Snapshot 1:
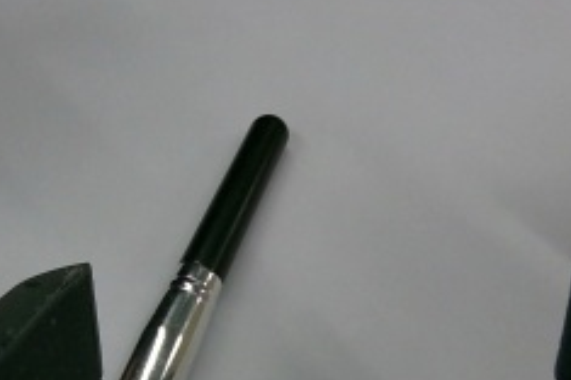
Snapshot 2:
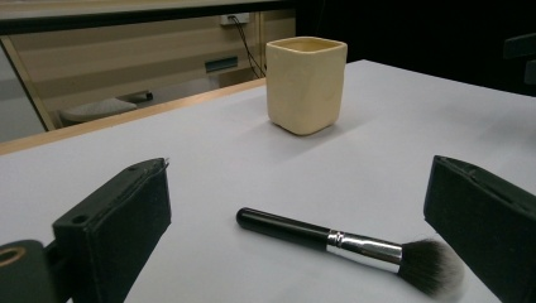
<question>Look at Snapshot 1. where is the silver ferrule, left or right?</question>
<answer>left</answer>
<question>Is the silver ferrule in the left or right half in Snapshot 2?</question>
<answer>right</answer>
